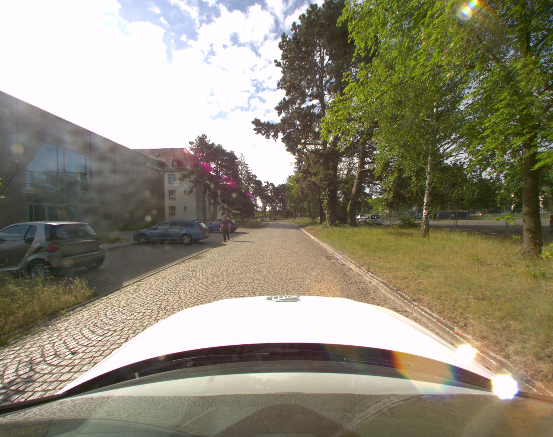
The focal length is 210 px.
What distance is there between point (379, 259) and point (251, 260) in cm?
417

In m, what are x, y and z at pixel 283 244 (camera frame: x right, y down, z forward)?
(0.16, 1.47, 11.36)

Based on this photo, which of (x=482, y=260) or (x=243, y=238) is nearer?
(x=482, y=260)

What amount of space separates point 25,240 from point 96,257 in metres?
1.54

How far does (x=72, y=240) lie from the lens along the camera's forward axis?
5793mm

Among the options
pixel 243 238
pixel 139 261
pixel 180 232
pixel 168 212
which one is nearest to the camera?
pixel 139 261

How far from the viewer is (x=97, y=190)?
69.2ft

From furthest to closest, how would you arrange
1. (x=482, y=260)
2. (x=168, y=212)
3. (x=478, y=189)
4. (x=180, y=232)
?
(x=168, y=212) > (x=180, y=232) > (x=478, y=189) > (x=482, y=260)

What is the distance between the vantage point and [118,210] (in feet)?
77.4

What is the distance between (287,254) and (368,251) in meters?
3.07

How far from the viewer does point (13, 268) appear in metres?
4.51

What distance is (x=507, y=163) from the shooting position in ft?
20.0

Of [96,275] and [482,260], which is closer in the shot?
[482,260]

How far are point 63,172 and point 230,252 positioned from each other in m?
19.3

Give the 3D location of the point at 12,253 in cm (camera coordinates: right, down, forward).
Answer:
(-696, 93, 538)

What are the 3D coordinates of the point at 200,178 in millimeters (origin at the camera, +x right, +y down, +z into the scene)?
(-14967, -7215, 38964)

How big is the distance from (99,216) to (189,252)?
1828 centimetres

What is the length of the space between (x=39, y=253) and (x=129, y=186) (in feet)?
78.3

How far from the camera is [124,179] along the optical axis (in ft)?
81.3

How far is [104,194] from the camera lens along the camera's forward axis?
22.0m

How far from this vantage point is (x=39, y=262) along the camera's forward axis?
5.37 metres

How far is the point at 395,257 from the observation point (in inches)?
242
